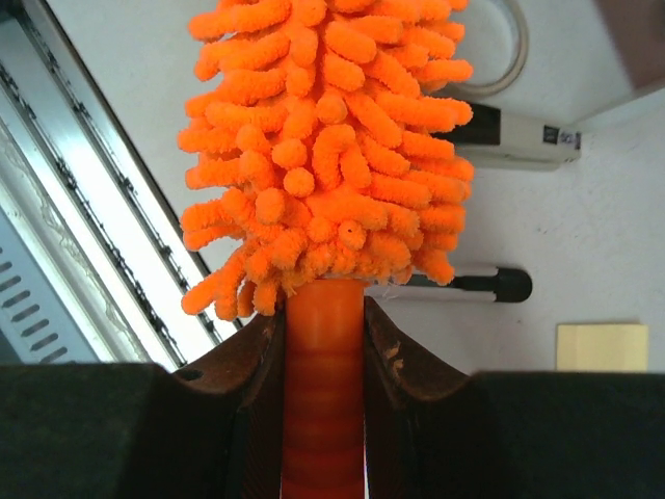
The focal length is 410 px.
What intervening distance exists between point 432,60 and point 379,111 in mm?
29

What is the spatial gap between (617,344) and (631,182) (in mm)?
138

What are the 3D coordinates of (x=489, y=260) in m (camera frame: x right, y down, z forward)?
(0.126, 0.005, 0.327)

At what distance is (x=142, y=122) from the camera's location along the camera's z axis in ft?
0.934

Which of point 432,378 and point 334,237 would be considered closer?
point 432,378

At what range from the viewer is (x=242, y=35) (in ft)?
0.413

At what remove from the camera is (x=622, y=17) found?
1.138 feet

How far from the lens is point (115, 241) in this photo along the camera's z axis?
284 millimetres

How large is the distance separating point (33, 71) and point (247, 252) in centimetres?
26.0

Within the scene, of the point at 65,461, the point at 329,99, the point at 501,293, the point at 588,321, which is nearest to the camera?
the point at 65,461

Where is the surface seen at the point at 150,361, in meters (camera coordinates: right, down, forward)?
(-0.126, 0.075, 0.285)

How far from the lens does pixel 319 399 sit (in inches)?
4.65

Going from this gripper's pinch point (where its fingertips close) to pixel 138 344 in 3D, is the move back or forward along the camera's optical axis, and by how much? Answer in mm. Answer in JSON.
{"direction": "forward", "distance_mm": 134}

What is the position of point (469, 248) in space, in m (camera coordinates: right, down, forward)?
(0.109, -0.004, 0.324)

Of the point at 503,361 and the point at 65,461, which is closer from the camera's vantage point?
the point at 65,461

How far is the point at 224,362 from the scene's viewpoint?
83 millimetres

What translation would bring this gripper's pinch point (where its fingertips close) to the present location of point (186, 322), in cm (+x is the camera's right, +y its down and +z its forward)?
(-10.1, 3.1, 14.0)

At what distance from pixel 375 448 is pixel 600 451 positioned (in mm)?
62

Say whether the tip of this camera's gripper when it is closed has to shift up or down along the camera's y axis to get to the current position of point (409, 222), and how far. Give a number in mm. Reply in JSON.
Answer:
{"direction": "up", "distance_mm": 26}

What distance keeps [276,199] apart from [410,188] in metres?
0.039

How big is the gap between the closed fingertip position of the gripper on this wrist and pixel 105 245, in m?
0.205

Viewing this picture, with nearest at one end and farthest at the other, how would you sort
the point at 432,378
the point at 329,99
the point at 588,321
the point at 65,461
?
the point at 65,461, the point at 432,378, the point at 329,99, the point at 588,321

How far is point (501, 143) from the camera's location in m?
0.275

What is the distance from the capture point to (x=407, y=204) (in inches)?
4.75

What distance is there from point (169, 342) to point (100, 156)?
137 millimetres

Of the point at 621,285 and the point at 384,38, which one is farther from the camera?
the point at 621,285

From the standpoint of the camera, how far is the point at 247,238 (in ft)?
0.412
